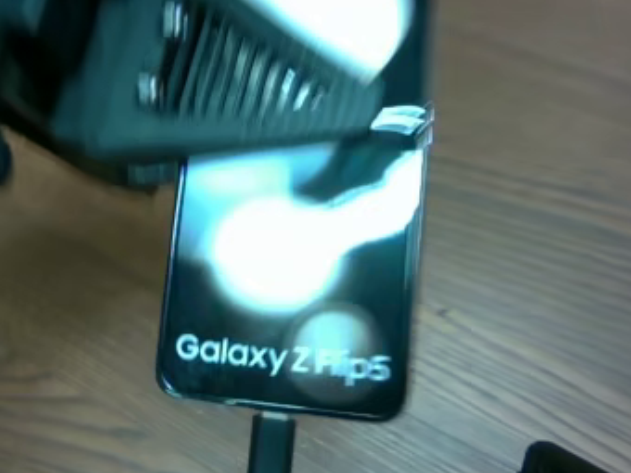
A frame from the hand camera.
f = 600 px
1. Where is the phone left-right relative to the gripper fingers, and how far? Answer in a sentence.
Compared with the fingertips, the phone sits off to the side by 1.8 centimetres to the right.
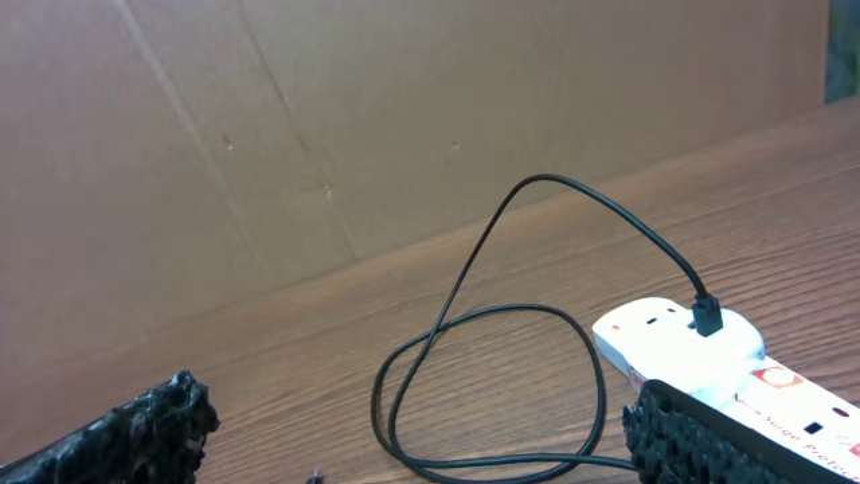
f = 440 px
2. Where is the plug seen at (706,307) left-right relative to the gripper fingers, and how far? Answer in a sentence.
Compared with the fingertips, the plug seen at (706,307) sits off to the side by 15.4 centimetres to the right.
